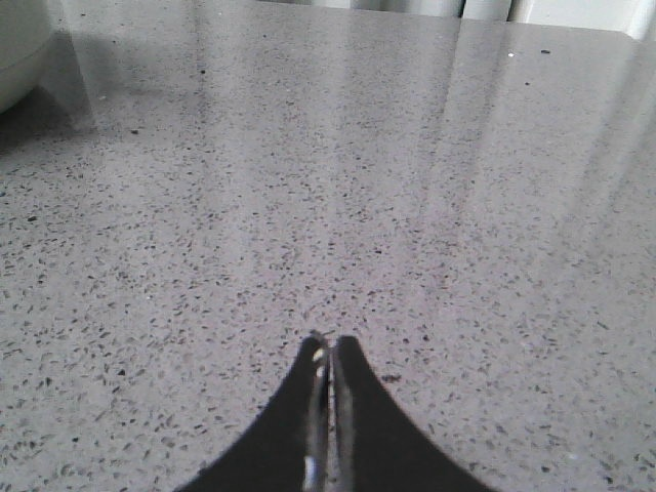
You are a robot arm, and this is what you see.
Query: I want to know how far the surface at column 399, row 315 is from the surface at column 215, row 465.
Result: 123 mm
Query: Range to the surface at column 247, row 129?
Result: 297 mm
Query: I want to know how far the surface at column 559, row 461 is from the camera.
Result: 144 mm
